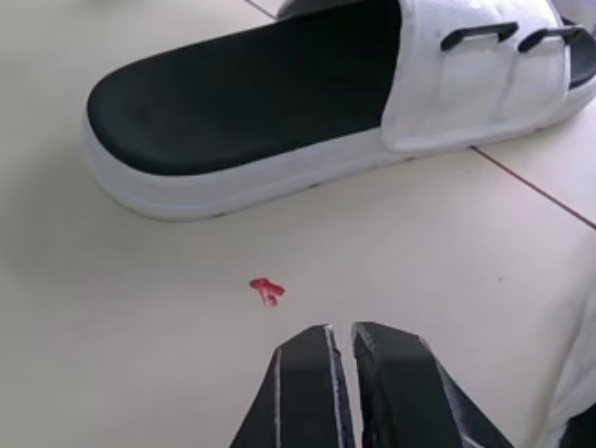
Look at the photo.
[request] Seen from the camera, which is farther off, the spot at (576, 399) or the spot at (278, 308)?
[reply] The spot at (278, 308).
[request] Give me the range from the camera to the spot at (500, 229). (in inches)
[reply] 11.3 inches.
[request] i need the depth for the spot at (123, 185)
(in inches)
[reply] 10.2 inches.
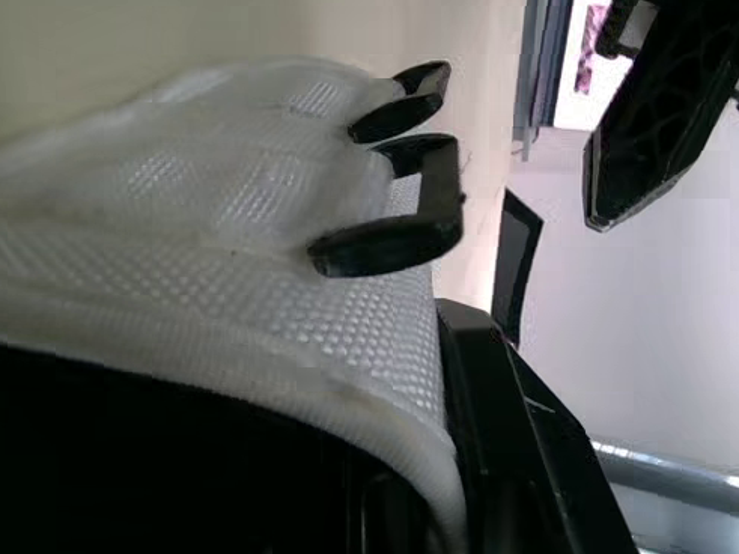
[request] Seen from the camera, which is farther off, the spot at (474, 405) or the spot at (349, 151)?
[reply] The spot at (349, 151).
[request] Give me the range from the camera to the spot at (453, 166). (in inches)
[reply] 3.5 inches.
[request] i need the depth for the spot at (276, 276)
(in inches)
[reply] 2.6 inches.
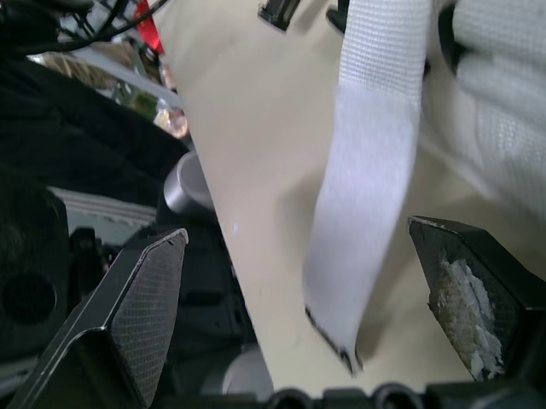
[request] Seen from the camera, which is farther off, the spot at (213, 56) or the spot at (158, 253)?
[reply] The spot at (213, 56).
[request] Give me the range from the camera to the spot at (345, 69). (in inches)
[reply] 3.8 inches.
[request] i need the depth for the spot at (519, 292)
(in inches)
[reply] 2.4 inches.
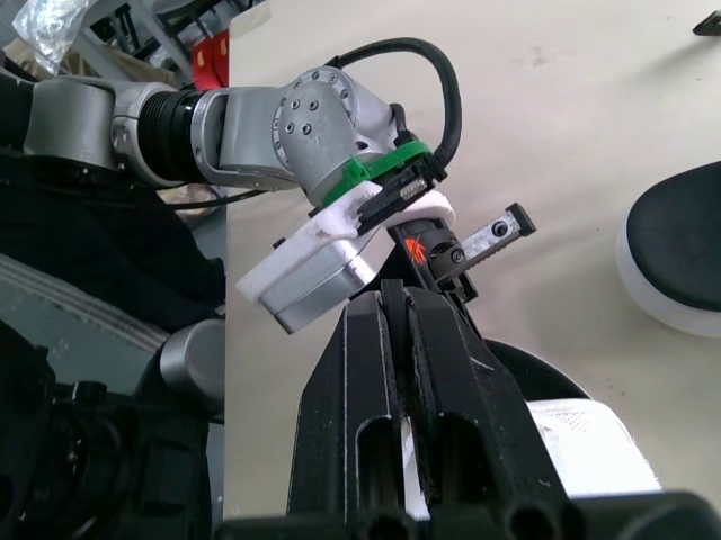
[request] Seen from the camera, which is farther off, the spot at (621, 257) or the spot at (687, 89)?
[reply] The spot at (687, 89).
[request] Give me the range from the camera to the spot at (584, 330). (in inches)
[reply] 8.7 inches.
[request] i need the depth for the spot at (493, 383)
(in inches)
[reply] 2.6 inches.
